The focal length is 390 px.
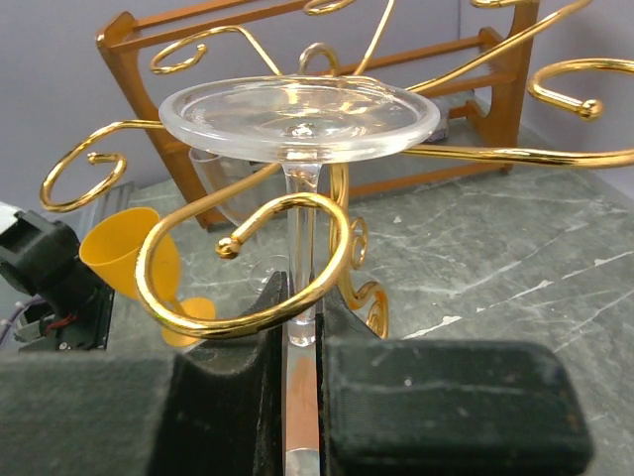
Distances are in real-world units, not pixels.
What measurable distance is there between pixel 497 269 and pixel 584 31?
341mm

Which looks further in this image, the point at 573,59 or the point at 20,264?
the point at 573,59

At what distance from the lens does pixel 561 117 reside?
0.602m

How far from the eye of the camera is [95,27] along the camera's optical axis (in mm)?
617

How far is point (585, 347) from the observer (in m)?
0.390

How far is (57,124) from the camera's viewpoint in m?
0.693

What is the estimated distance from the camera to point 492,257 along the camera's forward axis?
491mm

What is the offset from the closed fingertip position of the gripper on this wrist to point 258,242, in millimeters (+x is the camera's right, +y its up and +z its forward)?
(-98, 6, 445)

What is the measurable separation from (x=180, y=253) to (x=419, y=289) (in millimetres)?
371

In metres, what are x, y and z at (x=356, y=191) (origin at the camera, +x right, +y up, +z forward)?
(0.049, 0.067, 0.607)

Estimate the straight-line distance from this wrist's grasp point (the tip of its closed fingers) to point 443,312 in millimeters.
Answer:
339

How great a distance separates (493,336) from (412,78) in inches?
15.73

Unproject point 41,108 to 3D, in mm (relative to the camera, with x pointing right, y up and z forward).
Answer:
(-494, 220, 671)

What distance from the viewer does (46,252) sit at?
477 mm

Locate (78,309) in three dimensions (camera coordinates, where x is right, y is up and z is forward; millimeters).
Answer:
(-350, -106, 550)

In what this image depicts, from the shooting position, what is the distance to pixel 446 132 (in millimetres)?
679

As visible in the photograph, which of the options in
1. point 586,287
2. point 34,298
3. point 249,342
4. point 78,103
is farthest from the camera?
point 78,103

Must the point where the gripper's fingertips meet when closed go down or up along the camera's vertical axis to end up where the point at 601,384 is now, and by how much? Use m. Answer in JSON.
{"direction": "down", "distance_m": 0.124}

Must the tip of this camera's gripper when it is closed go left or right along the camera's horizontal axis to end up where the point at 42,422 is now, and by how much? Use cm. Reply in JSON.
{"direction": "left", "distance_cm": 1.9}

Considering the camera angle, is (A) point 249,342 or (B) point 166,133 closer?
(A) point 249,342

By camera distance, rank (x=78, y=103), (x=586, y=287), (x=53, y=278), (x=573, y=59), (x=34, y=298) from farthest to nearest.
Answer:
(x=78, y=103) → (x=34, y=298) → (x=573, y=59) → (x=53, y=278) → (x=586, y=287)

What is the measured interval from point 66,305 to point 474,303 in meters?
0.539

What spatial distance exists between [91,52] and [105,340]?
46.8 centimetres

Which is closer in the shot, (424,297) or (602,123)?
(424,297)

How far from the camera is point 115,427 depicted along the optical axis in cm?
3.0

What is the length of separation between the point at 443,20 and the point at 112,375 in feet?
2.903

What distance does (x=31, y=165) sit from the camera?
0.727 m
